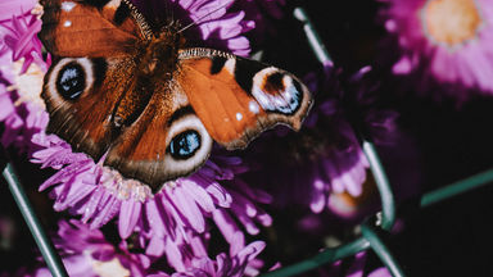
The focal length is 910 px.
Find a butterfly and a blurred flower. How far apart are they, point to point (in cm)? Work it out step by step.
Butterfly: at (147, 82), depth: about 16.3 cm
Blurred flower: at (148, 209), depth: about 16.8 cm
Offset across the image: about 2.3 cm
Depth offset = 16.8 - 16.3 = 0.5 cm
Distance = sqrt(offset across the image^2 + depth offset^2) = sqrt(2.3^2 + 0.5^2) = 2.4 cm
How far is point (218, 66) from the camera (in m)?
0.155
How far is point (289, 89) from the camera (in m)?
0.146
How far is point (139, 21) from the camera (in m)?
0.160
